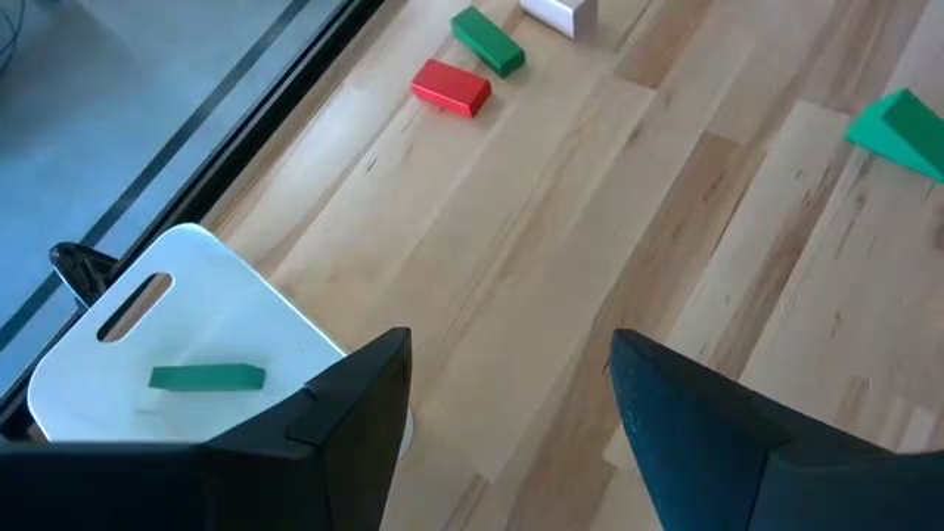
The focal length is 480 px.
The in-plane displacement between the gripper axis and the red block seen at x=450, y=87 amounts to 31 millimetres left and 62 millimetres up.
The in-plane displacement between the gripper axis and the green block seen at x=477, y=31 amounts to 10 millimetres left and 107 millimetres up.
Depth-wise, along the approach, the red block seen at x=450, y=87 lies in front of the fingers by 314 millimetres.
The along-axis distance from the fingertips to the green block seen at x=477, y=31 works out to 348 millimetres.
